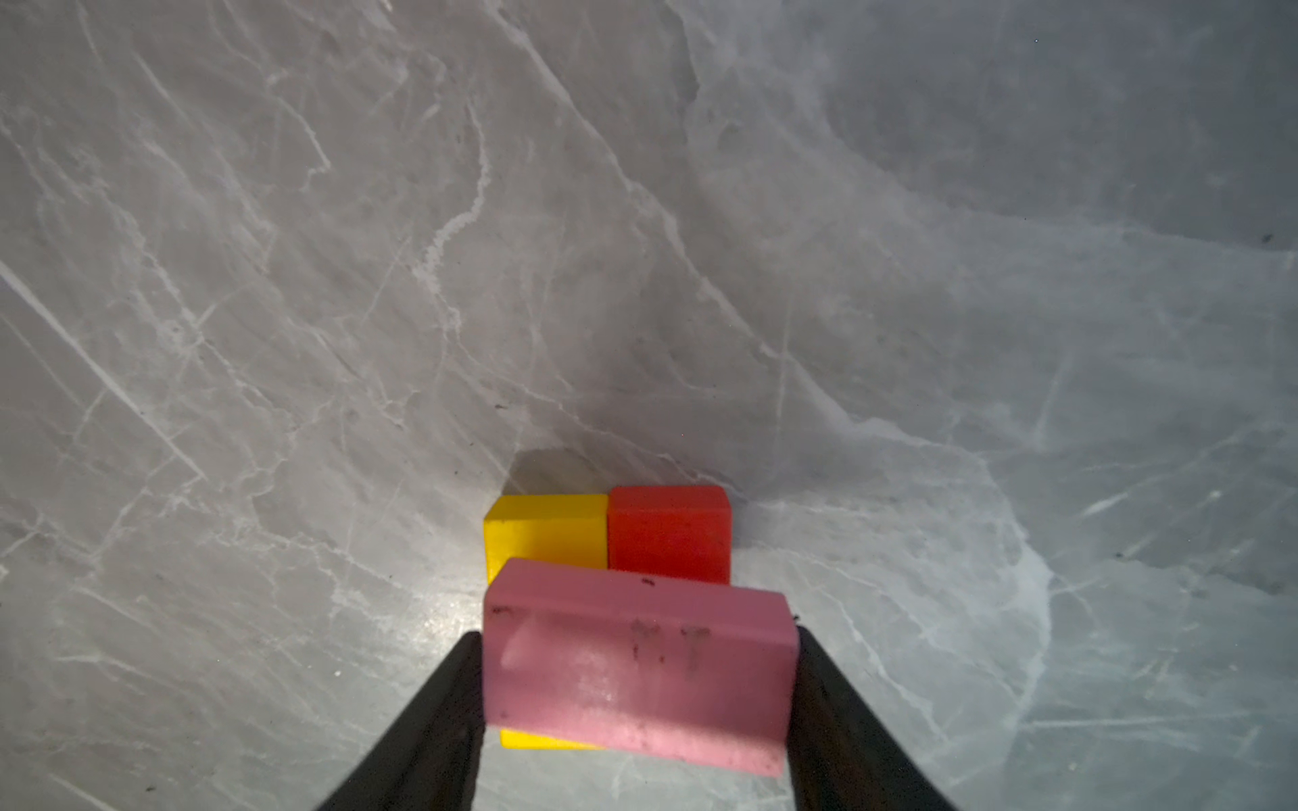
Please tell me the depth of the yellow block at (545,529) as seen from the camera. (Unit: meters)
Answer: 0.109 meters from the camera.
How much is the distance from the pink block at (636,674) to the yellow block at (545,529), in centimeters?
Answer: The distance is about 3.7 centimeters.
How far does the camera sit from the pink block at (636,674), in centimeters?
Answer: 8.7 centimeters from the camera.
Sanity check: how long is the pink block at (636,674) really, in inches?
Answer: Somewhere around 2.3 inches.
